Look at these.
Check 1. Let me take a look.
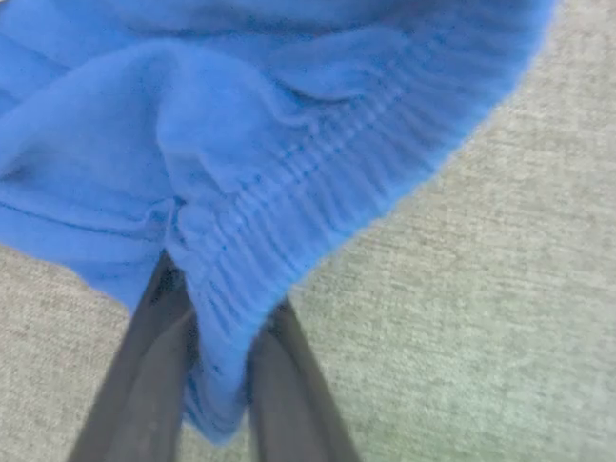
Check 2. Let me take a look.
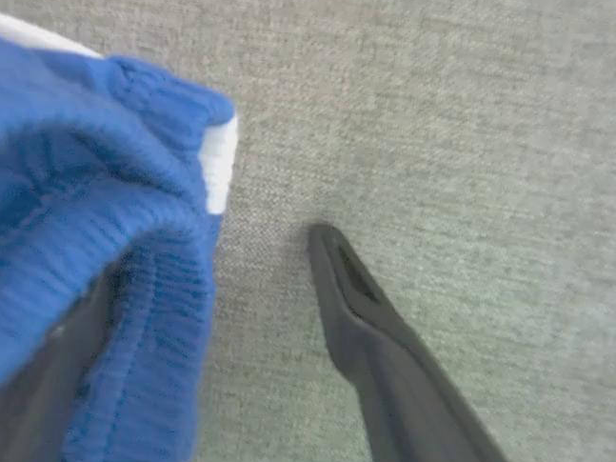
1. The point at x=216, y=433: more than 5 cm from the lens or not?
Yes
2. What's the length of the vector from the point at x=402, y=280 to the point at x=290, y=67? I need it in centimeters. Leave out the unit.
4.9
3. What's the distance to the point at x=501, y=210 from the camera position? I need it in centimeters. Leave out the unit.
10.2
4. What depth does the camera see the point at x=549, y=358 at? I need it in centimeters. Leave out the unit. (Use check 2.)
11.2
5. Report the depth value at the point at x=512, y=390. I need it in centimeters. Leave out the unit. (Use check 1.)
10.9
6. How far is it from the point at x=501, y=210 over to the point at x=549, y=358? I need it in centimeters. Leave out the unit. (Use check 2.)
3.4
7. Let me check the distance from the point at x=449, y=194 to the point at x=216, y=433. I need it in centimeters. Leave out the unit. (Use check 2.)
7.4
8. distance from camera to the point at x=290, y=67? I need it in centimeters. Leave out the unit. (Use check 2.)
9.1
